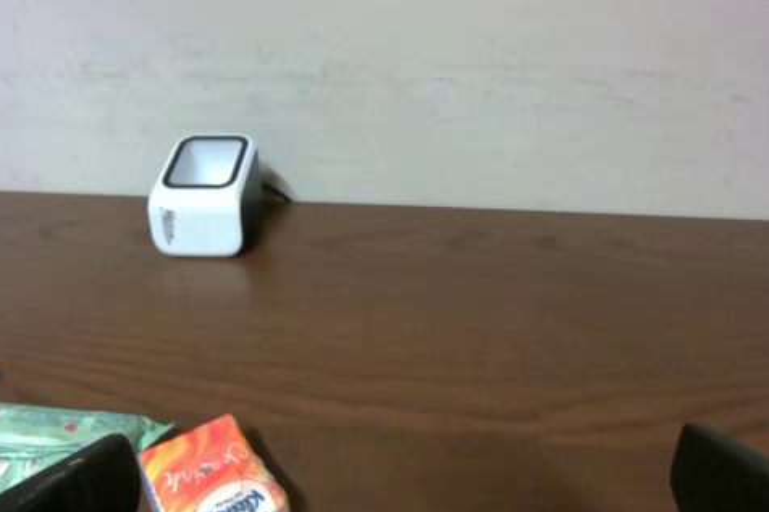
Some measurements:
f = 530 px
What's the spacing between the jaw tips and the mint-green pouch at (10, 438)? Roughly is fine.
About 28 centimetres
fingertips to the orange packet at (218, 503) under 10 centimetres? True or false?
False
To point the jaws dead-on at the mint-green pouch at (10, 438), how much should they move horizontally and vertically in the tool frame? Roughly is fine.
Left 20 centimetres, then down 12 centimetres
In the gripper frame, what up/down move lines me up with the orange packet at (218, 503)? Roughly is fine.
Down 12 centimetres
